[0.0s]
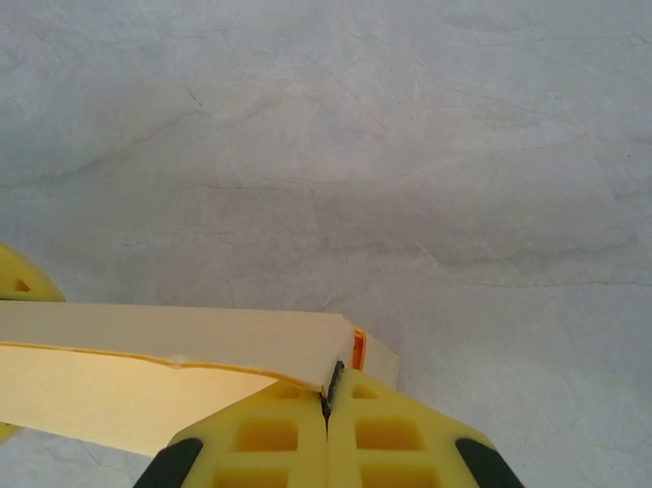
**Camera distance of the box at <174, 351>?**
roughly 105 millimeters

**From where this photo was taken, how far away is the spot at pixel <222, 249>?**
roughly 245 millimeters

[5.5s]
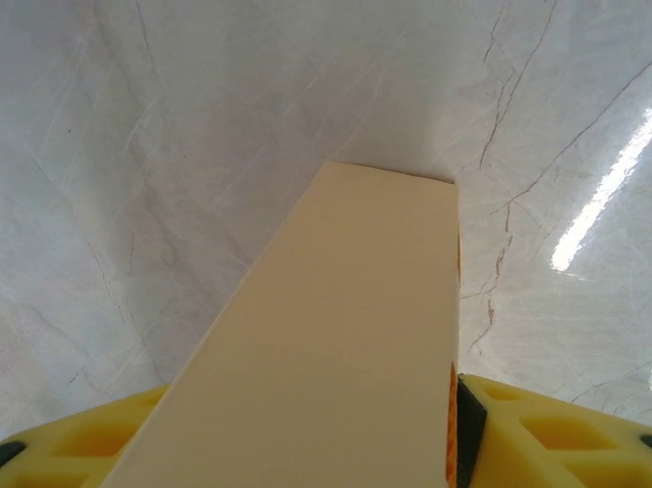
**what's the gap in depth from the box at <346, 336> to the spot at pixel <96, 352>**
roughly 154 millimeters

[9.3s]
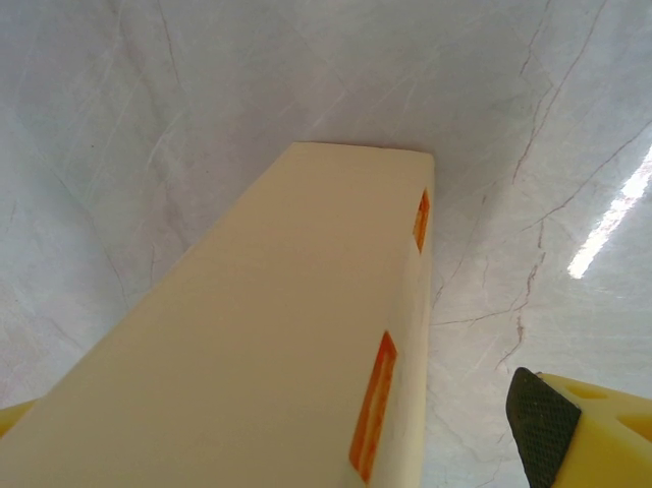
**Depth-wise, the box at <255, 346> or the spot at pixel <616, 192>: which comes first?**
the box at <255, 346>

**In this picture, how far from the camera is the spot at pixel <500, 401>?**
roughly 164 millimeters

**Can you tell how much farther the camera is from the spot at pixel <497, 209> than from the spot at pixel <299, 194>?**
roughly 23 millimeters

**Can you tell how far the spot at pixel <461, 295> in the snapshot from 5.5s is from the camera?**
roughly 142 millimeters

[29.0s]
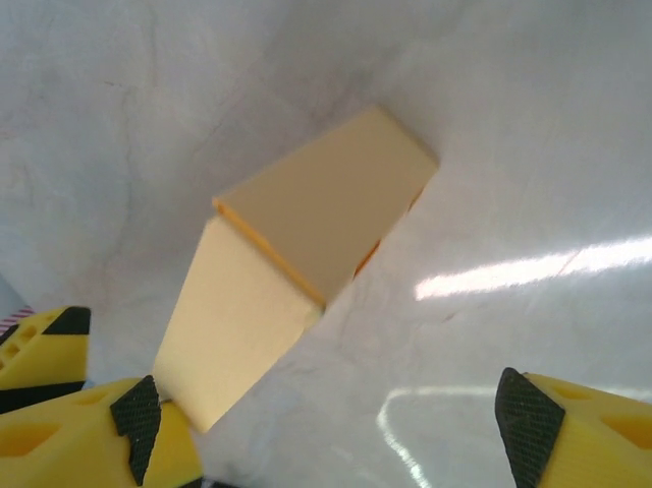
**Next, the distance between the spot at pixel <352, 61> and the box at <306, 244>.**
roughly 100 millimeters

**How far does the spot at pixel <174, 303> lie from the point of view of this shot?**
roughly 369 millimeters

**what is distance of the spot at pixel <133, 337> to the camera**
roughly 469 millimeters

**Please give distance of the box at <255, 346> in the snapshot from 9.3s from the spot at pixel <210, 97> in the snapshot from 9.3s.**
roughly 82 millimeters

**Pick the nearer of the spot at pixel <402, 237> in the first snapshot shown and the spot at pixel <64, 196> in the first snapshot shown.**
the spot at pixel <402, 237> in the first snapshot shown

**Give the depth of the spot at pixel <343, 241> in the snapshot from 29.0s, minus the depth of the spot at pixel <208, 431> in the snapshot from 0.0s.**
54 millimeters

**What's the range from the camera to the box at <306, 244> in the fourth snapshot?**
roughly 112 millimeters

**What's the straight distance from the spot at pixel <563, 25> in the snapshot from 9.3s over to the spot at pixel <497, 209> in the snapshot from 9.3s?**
roughly 47 millimeters

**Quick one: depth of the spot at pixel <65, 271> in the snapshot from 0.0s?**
roughly 273 millimeters

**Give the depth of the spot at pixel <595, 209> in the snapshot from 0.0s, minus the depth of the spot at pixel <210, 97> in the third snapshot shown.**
82 millimeters

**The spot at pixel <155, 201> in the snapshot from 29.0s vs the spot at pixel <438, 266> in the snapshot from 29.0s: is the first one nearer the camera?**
no

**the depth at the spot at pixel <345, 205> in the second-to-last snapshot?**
roughly 87 millimeters

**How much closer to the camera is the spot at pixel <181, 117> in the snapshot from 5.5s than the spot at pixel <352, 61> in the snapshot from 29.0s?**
48 millimeters

